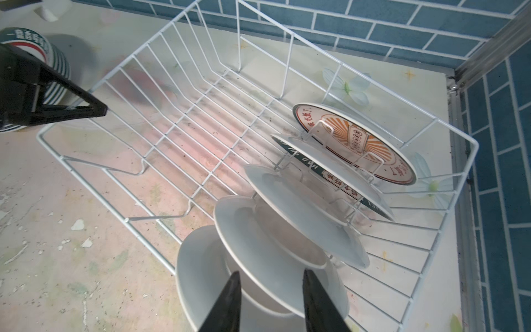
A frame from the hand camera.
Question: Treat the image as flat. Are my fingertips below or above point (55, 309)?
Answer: above

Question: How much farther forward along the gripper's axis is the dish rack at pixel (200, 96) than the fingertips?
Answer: 14.0 inches

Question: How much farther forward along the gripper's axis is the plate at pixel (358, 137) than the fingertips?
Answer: 6.7 inches

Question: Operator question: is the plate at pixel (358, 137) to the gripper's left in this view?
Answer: no

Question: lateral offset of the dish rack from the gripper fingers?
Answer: 5.5 inches to the left

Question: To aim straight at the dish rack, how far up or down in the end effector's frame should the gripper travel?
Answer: 1.9 inches up

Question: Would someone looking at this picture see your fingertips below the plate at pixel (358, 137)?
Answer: yes

